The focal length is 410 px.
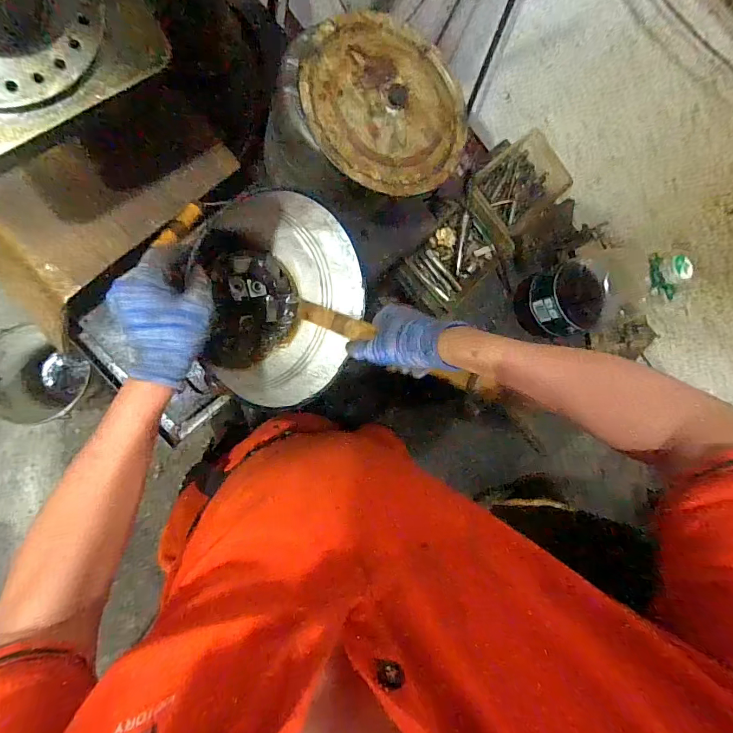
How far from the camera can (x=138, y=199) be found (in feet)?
1.899

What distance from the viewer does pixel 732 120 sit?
0.814 metres

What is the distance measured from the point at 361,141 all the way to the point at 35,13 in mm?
351

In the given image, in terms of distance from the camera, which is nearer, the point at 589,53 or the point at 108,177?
the point at 108,177

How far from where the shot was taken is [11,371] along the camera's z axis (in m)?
1.019

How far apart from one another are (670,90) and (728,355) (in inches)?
30.64

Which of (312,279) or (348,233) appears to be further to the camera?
(312,279)

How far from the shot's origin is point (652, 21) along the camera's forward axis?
77.5cm

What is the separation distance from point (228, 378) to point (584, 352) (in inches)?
16.05

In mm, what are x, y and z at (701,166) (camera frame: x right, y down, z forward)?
(747, -453, 913)

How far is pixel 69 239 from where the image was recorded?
0.547 metres

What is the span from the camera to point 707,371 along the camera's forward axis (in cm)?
131.4

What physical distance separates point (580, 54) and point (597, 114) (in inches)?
5.70

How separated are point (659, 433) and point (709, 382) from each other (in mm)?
1360

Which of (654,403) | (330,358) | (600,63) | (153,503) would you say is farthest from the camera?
(600,63)

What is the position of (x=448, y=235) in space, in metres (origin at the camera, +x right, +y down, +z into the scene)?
(0.196, -0.322, 0.970)

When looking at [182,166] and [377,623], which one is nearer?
[377,623]

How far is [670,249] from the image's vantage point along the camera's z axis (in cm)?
110.6

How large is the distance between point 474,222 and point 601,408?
75.2 cm

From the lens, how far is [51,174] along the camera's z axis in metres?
0.522

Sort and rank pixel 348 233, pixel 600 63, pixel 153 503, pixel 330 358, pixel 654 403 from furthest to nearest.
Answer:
pixel 600 63
pixel 153 503
pixel 330 358
pixel 348 233
pixel 654 403

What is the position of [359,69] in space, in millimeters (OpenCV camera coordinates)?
(-10, -407, 526)

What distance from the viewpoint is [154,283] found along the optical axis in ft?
1.041
